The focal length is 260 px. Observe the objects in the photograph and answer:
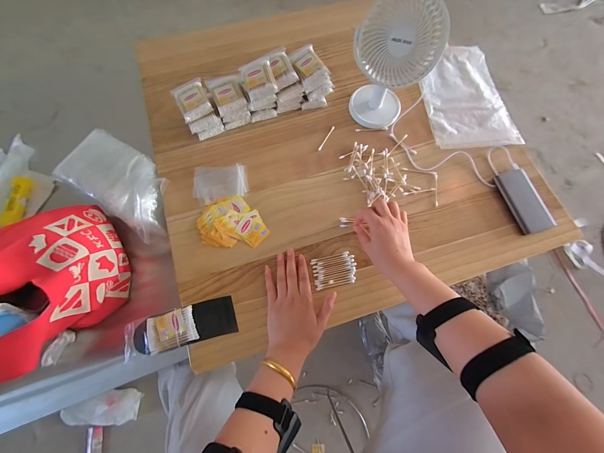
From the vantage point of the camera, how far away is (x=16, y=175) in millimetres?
556

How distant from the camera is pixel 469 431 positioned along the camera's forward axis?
388mm

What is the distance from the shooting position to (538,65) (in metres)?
1.38

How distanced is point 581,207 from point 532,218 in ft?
3.16

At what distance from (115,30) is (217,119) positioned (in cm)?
135.7

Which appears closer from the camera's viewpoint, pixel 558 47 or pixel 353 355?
pixel 353 355

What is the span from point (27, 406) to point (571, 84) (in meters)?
2.31

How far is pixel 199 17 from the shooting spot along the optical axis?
1.47 m

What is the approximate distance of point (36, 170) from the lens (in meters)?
0.59

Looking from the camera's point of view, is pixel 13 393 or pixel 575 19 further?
pixel 575 19

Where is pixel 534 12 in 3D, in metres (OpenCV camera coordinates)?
(1.342, -1.237, 1.506)

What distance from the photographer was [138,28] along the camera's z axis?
1361 mm

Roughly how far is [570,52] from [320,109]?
1.77 meters

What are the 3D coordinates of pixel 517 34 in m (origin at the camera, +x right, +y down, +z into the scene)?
(1.203, -1.069, 1.455)

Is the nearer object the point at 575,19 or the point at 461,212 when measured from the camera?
the point at 461,212

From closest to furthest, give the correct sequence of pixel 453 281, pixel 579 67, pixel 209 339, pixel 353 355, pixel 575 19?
pixel 209 339 < pixel 453 281 < pixel 353 355 < pixel 579 67 < pixel 575 19

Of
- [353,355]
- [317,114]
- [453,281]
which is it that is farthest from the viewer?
[353,355]

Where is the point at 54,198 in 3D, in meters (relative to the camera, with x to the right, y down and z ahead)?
(-0.548, -0.061, 0.574)

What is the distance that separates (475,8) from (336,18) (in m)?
1.22

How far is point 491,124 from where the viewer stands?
0.60m

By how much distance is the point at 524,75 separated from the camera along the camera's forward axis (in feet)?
4.42

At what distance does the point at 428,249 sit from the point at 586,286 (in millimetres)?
989

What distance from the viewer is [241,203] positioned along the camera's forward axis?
1.695ft
